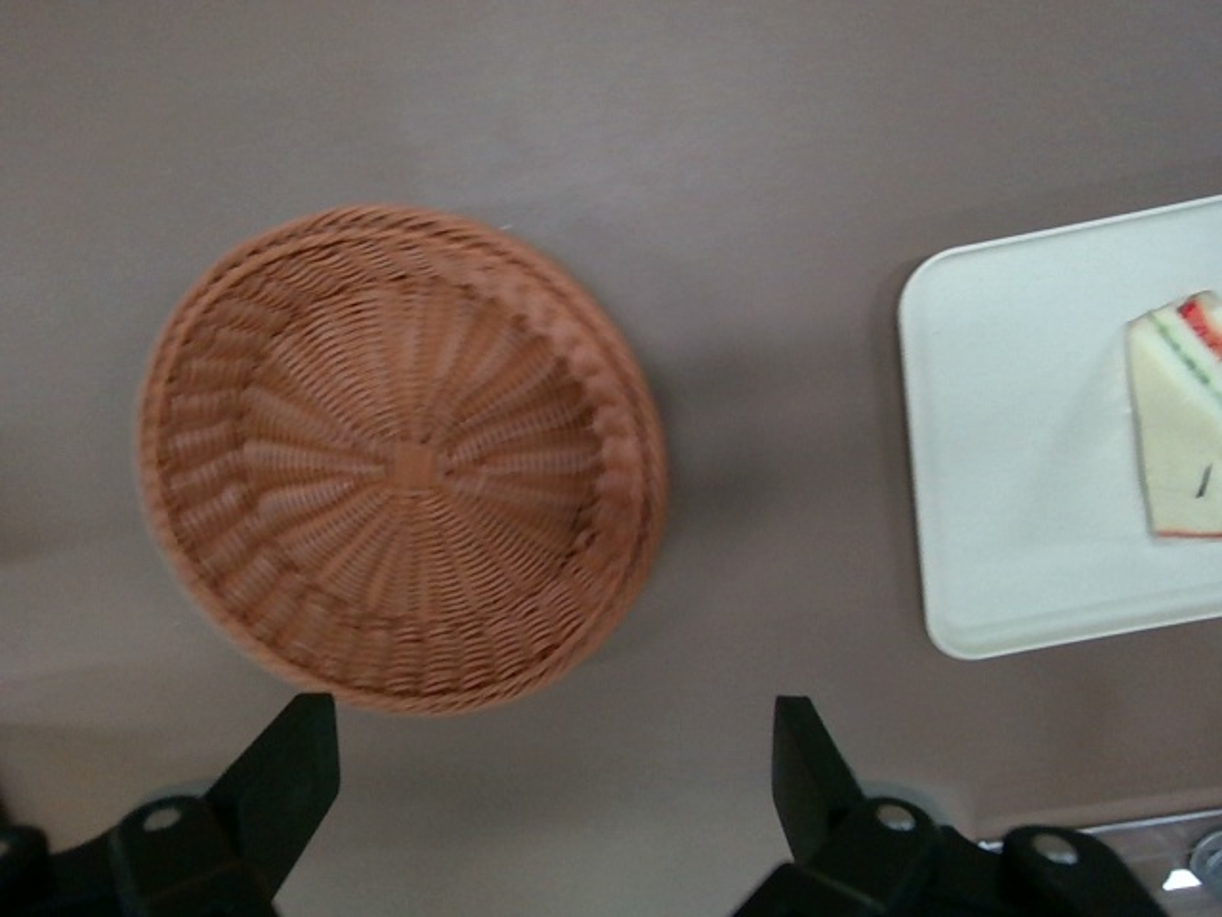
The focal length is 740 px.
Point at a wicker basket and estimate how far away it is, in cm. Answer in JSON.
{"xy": [405, 463], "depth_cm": 44.9}
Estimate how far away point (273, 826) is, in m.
0.121
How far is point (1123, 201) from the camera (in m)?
0.418
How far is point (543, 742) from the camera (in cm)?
52.0
